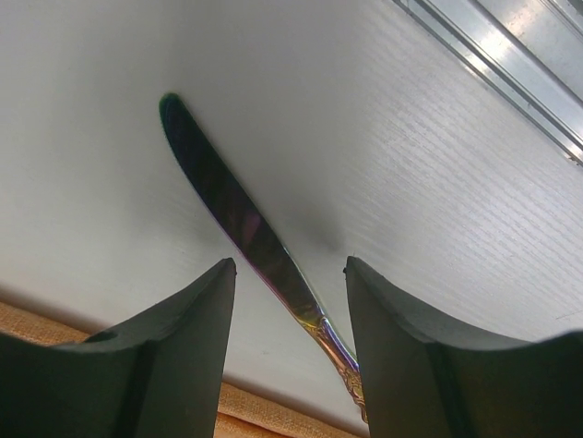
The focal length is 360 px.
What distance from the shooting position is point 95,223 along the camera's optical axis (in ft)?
0.508

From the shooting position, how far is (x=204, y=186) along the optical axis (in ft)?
0.465

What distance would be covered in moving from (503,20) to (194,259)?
14.4 cm

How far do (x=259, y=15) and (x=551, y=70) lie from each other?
0.096 m

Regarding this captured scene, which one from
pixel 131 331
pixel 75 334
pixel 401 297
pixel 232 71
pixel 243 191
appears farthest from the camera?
pixel 75 334

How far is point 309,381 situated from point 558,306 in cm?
13.4

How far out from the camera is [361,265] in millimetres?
132

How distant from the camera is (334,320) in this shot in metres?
0.180

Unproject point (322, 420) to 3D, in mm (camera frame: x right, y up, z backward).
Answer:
(20, -129, -227)

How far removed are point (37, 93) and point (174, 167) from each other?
2.06 inches

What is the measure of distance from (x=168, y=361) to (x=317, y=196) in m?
0.090

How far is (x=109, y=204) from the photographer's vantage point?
0.490 ft

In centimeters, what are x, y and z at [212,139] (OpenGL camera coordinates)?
(-2.9, 2.9, -13.3)

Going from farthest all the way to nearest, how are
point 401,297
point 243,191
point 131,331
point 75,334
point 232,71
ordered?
point 75,334
point 243,191
point 232,71
point 401,297
point 131,331

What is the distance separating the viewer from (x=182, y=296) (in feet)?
0.332

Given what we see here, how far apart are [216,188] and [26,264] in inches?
4.16

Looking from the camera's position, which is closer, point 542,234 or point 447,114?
point 447,114

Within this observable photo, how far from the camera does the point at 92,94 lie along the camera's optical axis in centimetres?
12.6

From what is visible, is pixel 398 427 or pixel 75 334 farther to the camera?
pixel 75 334

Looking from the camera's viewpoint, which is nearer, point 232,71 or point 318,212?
point 232,71

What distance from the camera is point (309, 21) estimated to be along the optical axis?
0.111 meters

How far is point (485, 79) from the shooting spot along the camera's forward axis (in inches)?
4.64

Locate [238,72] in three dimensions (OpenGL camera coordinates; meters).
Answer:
(-0.018, 0.049, -0.120)
